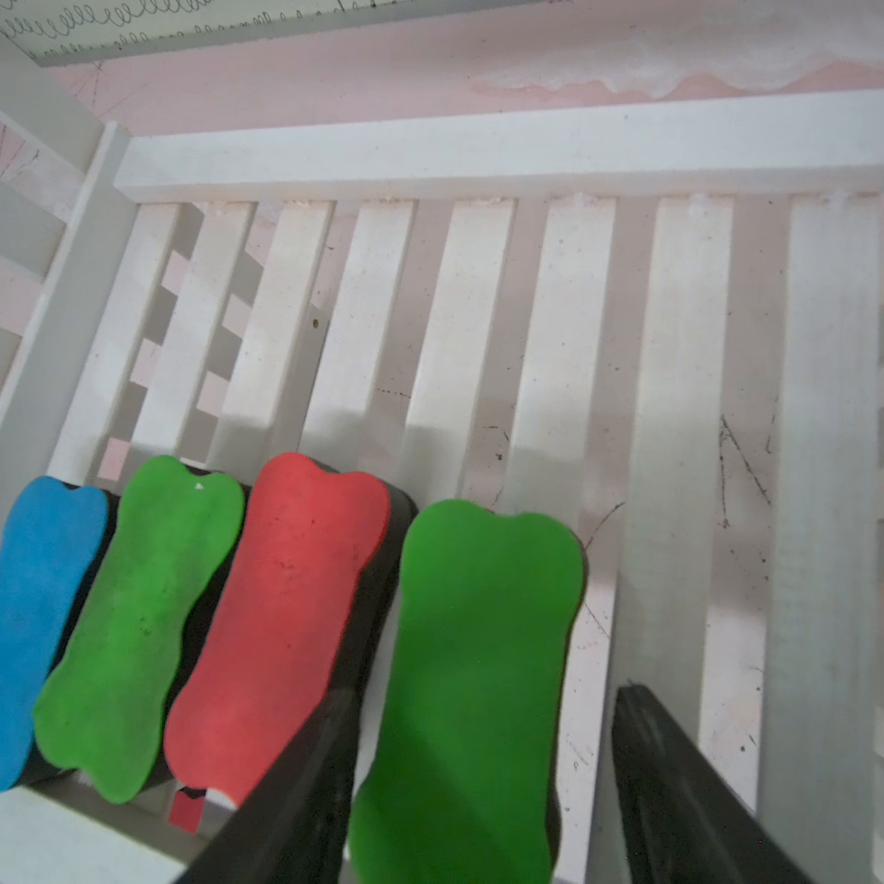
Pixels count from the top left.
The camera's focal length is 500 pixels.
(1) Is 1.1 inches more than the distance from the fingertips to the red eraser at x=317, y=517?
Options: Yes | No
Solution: No
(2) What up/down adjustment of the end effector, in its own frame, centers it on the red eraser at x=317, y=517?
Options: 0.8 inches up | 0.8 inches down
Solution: 0.8 inches up
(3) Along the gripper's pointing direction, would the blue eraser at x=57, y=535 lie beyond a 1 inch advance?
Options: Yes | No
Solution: Yes
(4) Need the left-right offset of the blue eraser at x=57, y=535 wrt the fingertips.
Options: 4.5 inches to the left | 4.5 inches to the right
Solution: 4.5 inches to the left
